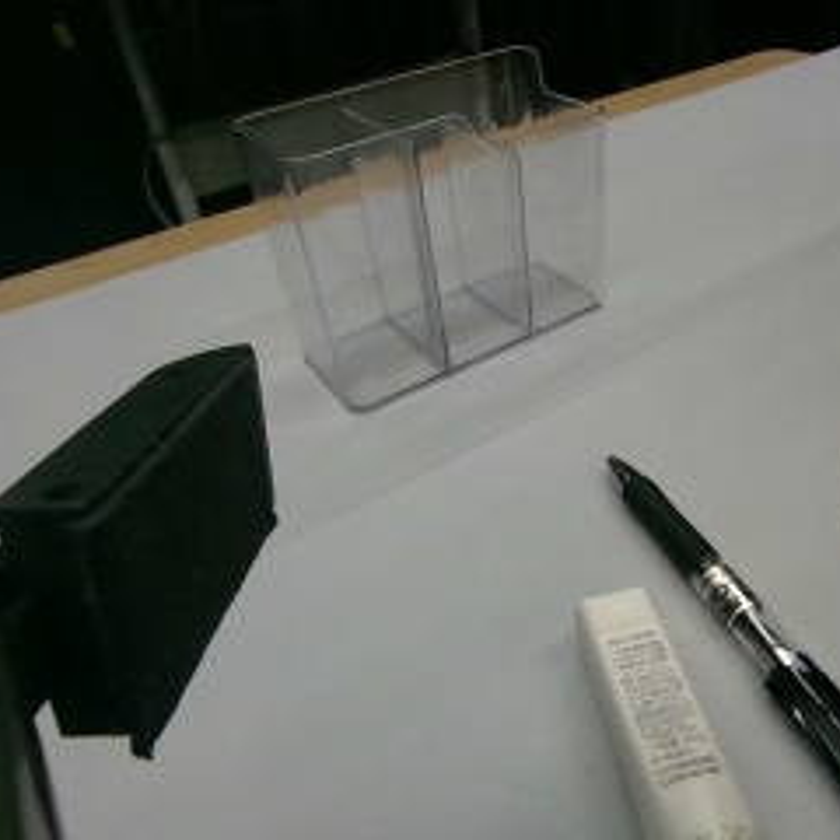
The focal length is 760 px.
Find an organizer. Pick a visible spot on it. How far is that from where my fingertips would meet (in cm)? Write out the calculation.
Where the fingertips would meet: pixel (582, 434), depth ≈ 11.2 cm
Organizer: pixel (435, 166), depth ≈ 26.3 cm
Forward = object depth - fingertip depth = 26.3 - 11.2 = 15.1 cm
Right of the fingertips ≈ -3.7 cm
Down from the fingertips ≈ -9.0 cm
Total distance = √(forward² + right² + down²) = √(15.1² + (-3.7)² + (-9.0)²) = 18.0 cm
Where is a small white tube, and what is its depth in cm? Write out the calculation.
Position in the image: (680, 782)
Edges: (618, 744), (697, 707)
Apparent size = √((697 - 618)² + (744 - 707)²) = 87 px
Actual size ≈ 1.9 cm
Depth = focal length × actual size / apparent size = 760 × 1.9 / 87 = 16.6 cm
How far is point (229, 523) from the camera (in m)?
0.088
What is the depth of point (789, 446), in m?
0.263
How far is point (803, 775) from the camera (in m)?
0.175
